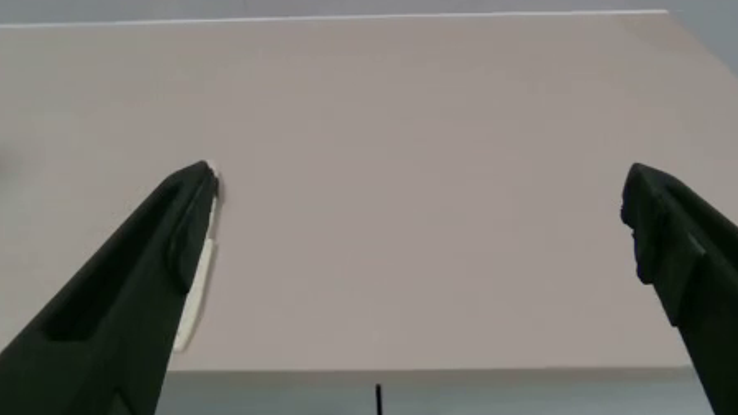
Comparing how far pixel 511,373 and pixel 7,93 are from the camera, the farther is pixel 7,93.
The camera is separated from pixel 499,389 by 360 mm.
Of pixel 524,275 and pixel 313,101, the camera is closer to pixel 524,275.
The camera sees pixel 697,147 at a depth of 499 mm.
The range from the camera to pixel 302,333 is 367 mm.
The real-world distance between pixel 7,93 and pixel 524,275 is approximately 605 mm.
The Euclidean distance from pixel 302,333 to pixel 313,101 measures 290 mm.
